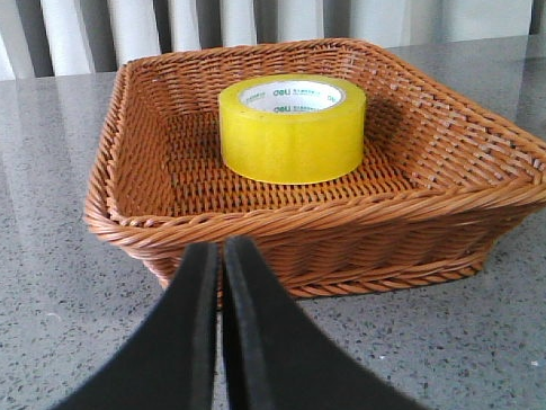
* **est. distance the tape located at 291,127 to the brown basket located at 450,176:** 105 mm
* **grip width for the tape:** 103 mm
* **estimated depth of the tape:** 369 mm
